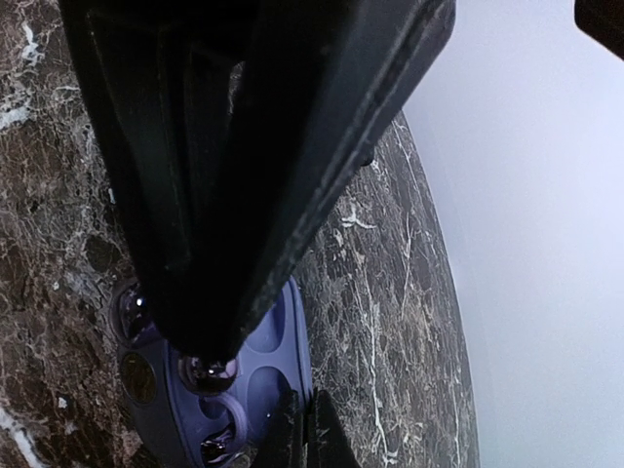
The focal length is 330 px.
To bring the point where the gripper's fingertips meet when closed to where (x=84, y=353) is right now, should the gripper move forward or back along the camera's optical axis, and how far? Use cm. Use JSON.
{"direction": "forward", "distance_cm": 1.8}

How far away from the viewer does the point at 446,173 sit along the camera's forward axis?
61.1 centimetres

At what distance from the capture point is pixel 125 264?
0.456ft

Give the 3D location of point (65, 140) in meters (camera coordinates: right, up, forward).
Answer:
(-0.112, 0.044, 0.126)

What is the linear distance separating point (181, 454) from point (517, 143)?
2.189 feet

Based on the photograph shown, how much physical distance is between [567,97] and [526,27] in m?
0.174

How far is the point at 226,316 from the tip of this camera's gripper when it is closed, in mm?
62

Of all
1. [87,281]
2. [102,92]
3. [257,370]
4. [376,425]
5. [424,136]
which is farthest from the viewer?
[424,136]

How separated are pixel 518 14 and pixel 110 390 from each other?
0.835 metres

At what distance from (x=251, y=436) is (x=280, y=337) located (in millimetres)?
31

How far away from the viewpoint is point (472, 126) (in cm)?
57.5

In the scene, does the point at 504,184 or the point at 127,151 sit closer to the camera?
the point at 127,151

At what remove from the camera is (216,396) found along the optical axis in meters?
0.081

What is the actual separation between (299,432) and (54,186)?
0.451 ft

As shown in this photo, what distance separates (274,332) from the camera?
9.7 centimetres

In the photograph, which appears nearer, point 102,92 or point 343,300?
point 102,92

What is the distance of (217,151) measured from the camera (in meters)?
0.066

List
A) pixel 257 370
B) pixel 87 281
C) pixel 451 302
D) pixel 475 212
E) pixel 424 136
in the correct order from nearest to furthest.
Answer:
pixel 257 370 < pixel 87 281 < pixel 451 302 < pixel 475 212 < pixel 424 136

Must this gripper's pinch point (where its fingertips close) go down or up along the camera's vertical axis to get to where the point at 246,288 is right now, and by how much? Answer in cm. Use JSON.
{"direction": "up", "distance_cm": 4.5}

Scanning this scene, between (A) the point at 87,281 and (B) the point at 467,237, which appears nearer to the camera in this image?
(A) the point at 87,281

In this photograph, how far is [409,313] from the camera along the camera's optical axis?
0.368 meters

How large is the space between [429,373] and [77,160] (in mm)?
420

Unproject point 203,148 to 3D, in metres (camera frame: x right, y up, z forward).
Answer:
(-0.020, 0.017, 0.063)

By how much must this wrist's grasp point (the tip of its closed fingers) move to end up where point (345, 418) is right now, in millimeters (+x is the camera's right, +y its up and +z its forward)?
(33, -89, 135)

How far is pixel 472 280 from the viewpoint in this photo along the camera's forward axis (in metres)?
0.579

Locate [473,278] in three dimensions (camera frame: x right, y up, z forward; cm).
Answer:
(32.5, -8.3, 57.7)

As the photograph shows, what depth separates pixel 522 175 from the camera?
1.704 ft
